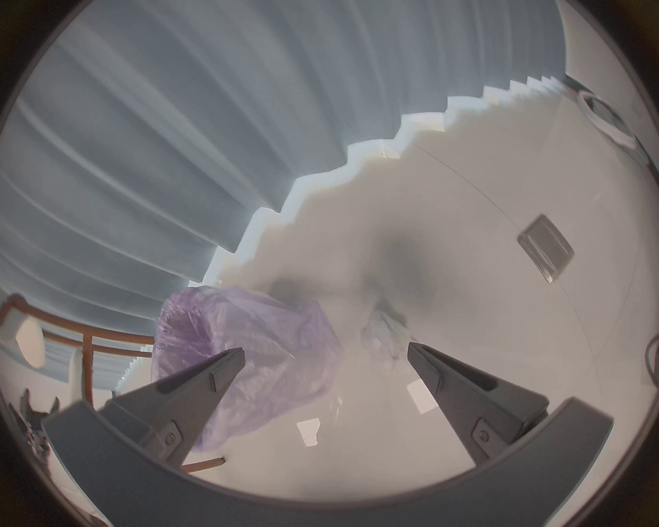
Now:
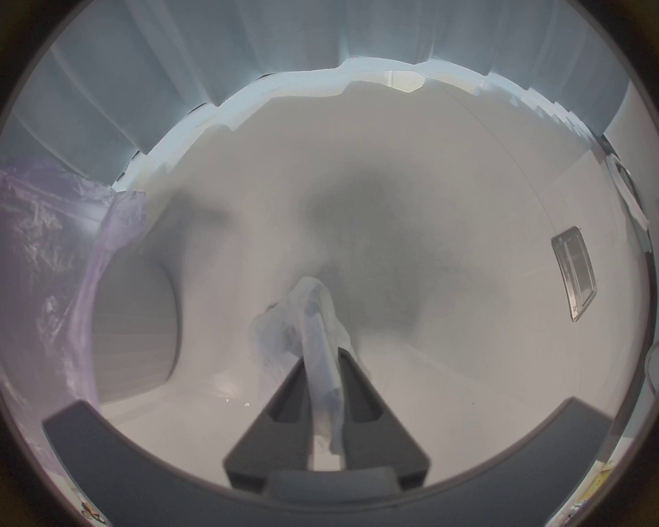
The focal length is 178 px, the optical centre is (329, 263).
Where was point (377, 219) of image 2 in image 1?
[404, 269]
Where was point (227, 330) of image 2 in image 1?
[346, 342]
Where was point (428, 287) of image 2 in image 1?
[436, 294]
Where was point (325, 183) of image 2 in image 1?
[373, 257]
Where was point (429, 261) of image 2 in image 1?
[433, 282]
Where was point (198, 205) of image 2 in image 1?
[302, 282]
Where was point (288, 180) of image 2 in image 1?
[353, 260]
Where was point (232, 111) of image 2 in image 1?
[290, 212]
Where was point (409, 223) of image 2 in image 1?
[419, 266]
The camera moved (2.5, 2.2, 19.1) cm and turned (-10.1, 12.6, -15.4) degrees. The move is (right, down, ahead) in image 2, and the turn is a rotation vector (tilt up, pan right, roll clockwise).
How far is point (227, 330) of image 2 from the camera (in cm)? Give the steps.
Match in image 1: (346, 342)
Lens distortion: too large to triangulate
Estimated depth ≈ 15.2 cm
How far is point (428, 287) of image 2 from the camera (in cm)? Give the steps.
Match in image 1: (436, 294)
Lens distortion: too large to triangulate
Estimated depth ≈ 14.0 cm
